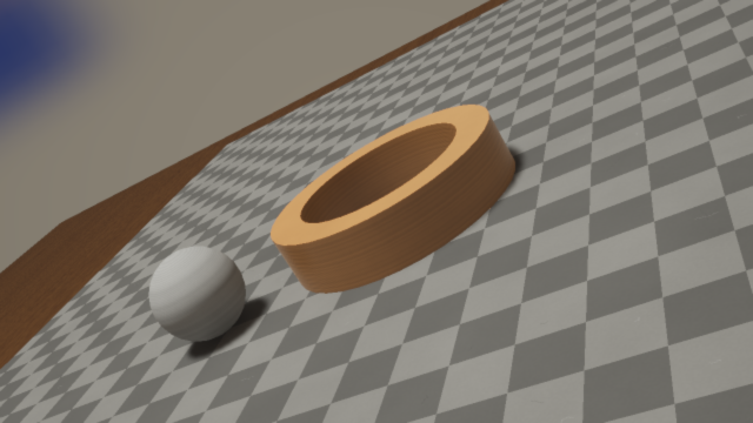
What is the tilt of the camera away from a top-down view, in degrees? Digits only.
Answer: 73
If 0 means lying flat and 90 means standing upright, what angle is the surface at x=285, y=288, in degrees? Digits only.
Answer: 0
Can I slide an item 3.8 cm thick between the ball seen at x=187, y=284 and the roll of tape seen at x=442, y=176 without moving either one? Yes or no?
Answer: no
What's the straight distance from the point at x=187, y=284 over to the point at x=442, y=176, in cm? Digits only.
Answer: 11.1
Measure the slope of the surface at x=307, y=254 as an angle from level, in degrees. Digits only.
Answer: 90
